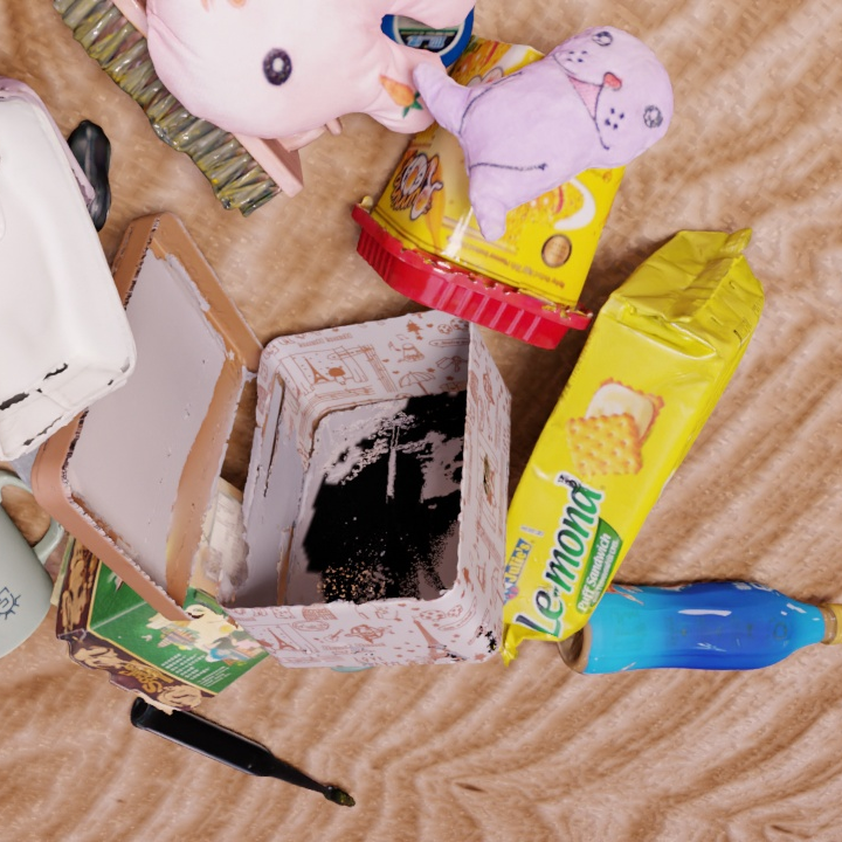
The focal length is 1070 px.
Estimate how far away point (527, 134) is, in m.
0.445
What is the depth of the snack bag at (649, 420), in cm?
61.0
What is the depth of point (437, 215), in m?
0.480
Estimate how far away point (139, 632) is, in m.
0.583
